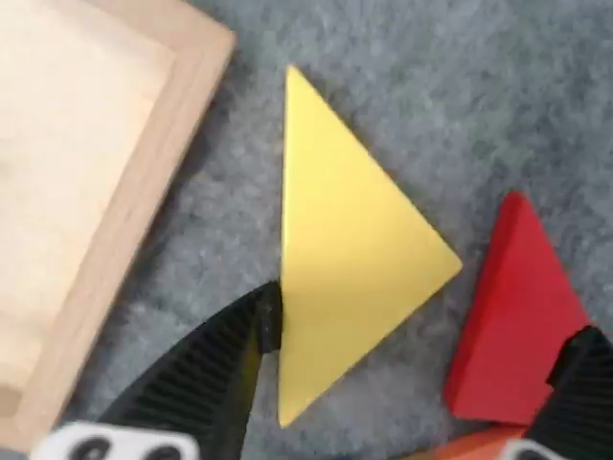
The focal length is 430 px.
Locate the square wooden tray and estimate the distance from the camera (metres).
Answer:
(144,202), 0.104 metres

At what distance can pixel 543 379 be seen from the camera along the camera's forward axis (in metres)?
0.130

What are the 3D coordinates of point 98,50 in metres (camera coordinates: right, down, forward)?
(-0.048, -0.041, 0.103)

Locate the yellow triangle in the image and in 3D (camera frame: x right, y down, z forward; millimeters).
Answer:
(339, 267), at (10, 11, 113)

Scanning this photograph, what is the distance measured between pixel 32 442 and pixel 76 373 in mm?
24

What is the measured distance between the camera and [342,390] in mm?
134

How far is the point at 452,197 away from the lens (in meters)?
0.123

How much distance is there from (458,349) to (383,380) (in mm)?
25

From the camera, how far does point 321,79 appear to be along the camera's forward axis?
11.1 centimetres

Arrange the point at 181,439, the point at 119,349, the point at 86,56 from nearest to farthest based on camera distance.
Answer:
the point at 181,439 < the point at 86,56 < the point at 119,349

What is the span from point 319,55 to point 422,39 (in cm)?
2.7

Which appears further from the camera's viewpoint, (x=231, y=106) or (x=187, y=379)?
(x=231, y=106)

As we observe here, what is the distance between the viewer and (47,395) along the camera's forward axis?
117 mm

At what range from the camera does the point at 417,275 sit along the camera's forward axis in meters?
0.116

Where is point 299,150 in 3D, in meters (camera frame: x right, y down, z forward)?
(0.000, -0.018, 0.107)

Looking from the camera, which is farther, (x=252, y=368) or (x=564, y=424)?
(x=252, y=368)

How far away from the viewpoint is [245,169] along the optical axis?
11.4 centimetres

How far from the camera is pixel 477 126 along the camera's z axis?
119 mm
